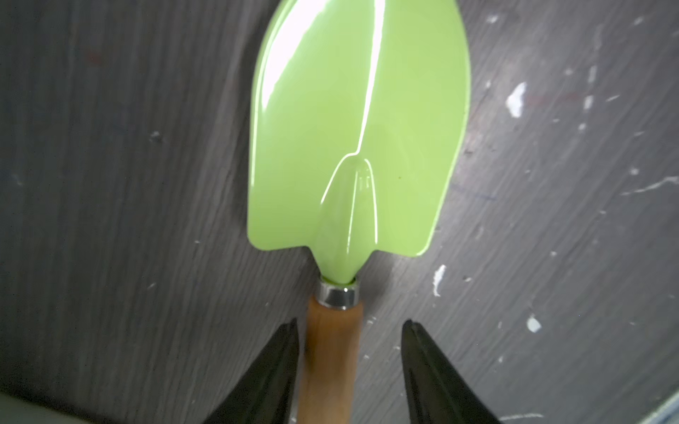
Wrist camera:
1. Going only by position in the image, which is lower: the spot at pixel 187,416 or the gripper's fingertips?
The spot at pixel 187,416
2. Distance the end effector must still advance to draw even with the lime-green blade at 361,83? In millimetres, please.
20 mm
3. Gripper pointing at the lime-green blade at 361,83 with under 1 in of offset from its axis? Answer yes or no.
No
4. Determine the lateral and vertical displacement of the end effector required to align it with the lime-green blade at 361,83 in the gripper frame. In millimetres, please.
Right 5 mm / up 86 mm
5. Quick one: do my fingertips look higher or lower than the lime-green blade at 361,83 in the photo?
Lower
